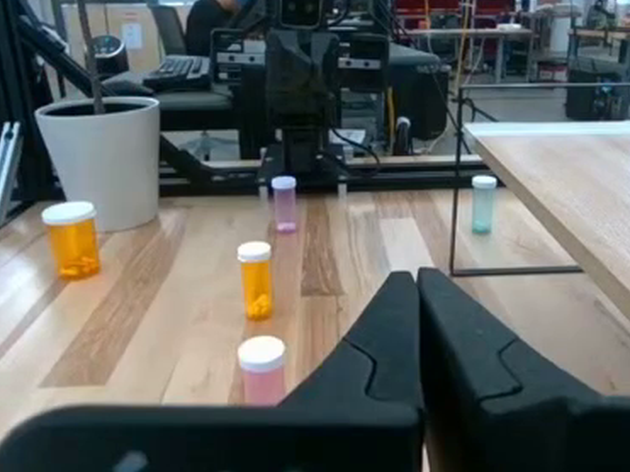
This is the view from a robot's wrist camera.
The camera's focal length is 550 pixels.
wrist-cam end effector alignment to the white cap at (260, 352) (mm): left by 65 / down by 131
end effector to the white cap at (260, 352) axial (mm): 164
